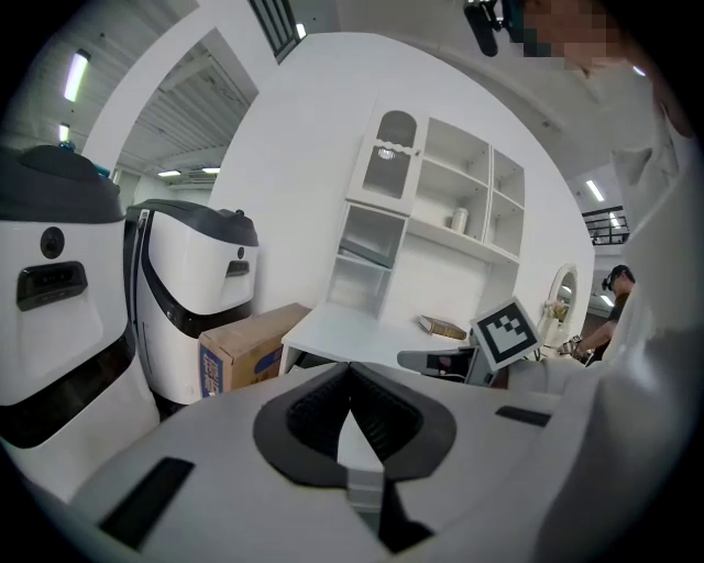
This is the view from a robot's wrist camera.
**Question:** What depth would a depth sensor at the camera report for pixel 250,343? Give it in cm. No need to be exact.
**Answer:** Approx. 44 centimetres

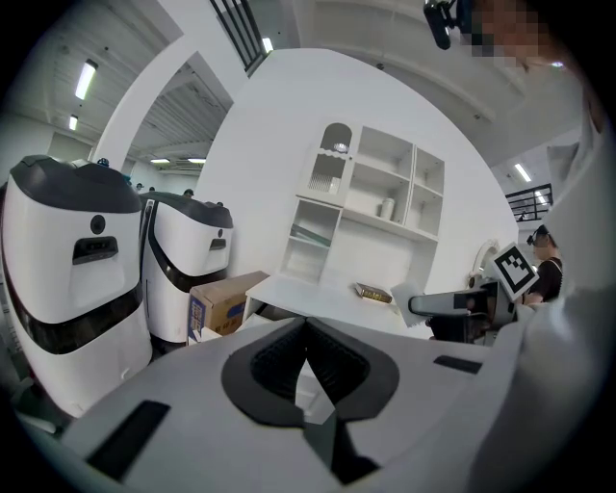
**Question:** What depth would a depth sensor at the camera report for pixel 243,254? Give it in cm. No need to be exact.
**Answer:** Approx. 114 centimetres

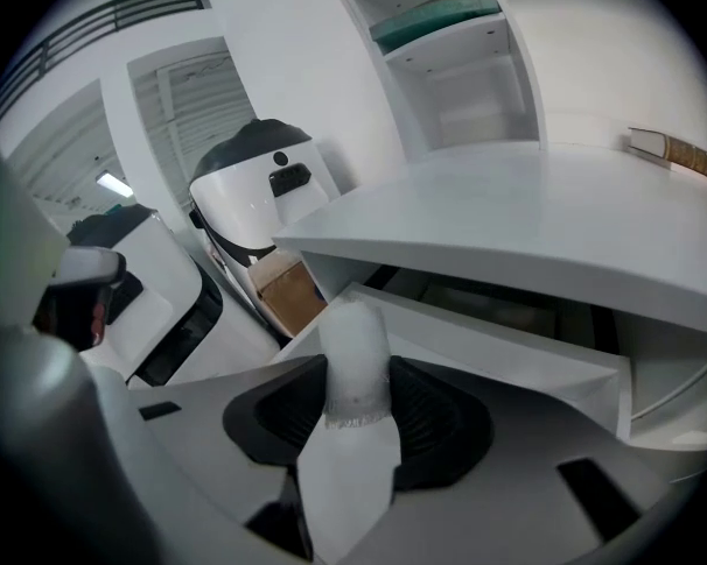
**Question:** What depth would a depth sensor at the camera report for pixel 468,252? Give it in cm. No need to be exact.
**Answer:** Approx. 6 centimetres

